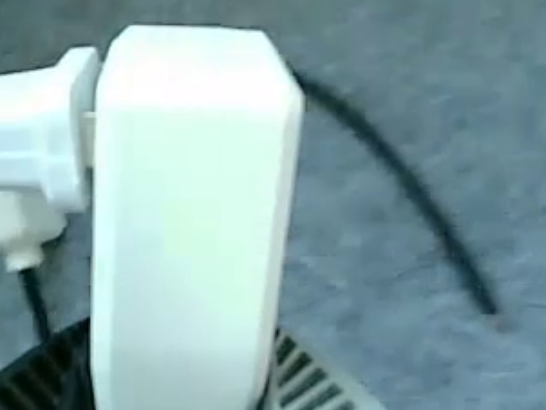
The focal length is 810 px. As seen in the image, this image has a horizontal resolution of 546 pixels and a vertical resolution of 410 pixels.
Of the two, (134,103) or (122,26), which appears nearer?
(134,103)

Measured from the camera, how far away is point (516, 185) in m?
0.201

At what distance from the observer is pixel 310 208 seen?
0.217 m

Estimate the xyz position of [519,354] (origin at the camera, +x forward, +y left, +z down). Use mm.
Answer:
(200, -57, 35)

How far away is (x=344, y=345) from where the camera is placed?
215mm

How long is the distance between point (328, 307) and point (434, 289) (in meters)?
0.027

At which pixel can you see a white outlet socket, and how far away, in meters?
(190, 230), 0.097 meters

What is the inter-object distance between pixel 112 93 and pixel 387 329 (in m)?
0.135

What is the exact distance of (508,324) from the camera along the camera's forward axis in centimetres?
20.1

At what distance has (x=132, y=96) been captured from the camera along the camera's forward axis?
92 mm

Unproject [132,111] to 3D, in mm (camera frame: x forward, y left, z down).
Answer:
(92, 16, -11)

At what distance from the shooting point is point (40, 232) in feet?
0.762

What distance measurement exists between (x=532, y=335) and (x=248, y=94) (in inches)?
5.15

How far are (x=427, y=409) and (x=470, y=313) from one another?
0.026 meters

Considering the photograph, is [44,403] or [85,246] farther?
[85,246]

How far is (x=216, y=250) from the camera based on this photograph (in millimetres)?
99

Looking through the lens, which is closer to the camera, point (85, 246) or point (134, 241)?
point (134, 241)

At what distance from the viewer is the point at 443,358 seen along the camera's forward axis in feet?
0.677
